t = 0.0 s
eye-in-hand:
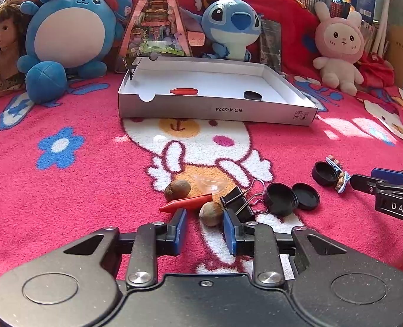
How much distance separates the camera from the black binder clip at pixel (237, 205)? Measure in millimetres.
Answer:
182 millimetres
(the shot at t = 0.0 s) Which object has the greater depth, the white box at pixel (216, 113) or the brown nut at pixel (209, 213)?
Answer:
the white box
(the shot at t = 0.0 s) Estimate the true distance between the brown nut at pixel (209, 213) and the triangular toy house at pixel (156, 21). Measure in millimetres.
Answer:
429 millimetres
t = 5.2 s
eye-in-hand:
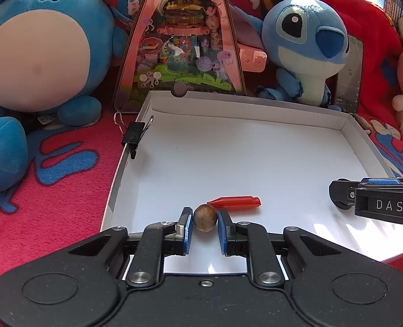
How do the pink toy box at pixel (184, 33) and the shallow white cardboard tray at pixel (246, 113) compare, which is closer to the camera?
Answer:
the pink toy box
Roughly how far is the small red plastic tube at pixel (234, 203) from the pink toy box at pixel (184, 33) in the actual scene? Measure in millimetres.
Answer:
203 millimetres
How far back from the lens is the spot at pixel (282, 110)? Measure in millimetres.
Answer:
280 millimetres
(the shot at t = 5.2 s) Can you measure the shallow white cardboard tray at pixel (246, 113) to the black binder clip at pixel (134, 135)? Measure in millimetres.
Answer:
157 millimetres
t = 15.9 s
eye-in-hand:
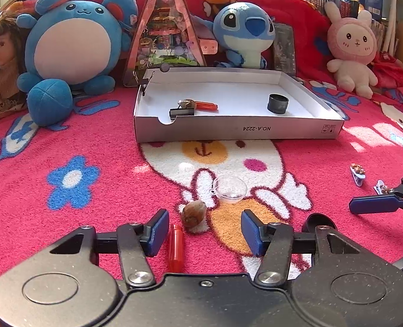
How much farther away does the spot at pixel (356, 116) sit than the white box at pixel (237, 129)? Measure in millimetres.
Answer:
117 millimetres
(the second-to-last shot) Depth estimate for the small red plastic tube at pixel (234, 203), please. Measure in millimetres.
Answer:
181 millimetres
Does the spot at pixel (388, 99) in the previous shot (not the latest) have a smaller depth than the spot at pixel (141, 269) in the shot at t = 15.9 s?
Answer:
no
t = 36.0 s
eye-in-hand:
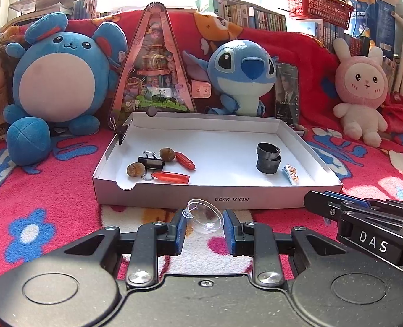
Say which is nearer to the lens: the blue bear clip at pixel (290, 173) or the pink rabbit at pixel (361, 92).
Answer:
the blue bear clip
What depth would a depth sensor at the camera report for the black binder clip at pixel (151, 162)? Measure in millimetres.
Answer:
286 millimetres
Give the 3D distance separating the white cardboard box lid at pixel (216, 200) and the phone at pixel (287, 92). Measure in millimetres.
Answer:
409 millimetres
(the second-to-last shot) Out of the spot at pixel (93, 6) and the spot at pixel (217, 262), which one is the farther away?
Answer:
the spot at pixel (93, 6)
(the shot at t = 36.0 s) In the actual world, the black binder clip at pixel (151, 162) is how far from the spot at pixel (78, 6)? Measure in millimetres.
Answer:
425 millimetres
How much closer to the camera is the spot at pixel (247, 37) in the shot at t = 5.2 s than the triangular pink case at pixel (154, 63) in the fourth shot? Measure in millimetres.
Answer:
105 millimetres
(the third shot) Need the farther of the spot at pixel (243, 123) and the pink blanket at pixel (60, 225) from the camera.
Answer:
the spot at pixel (243, 123)
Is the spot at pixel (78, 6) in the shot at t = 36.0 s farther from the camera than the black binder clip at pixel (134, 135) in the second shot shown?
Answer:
yes
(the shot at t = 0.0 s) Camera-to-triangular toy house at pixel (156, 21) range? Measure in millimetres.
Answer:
400 millimetres
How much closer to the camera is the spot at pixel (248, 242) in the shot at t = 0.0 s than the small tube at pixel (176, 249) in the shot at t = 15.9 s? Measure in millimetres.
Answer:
50 millimetres
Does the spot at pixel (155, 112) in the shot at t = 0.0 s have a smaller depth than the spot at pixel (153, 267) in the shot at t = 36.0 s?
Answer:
no
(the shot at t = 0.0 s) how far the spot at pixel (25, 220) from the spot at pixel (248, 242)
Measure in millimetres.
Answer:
184 millimetres
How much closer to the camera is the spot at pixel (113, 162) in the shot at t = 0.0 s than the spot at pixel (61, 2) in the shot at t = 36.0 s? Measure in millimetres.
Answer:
138 millimetres
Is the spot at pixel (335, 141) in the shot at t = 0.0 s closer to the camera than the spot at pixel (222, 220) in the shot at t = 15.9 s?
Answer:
no
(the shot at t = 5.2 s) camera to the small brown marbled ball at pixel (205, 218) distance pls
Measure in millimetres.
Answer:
158 millimetres
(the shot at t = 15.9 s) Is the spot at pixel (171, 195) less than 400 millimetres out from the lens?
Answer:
yes
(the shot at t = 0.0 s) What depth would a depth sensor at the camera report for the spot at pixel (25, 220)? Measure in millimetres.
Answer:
144 millimetres
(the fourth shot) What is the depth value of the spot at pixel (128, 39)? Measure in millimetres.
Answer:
386 millimetres
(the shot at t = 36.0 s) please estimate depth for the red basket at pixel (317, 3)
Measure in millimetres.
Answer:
454 millimetres
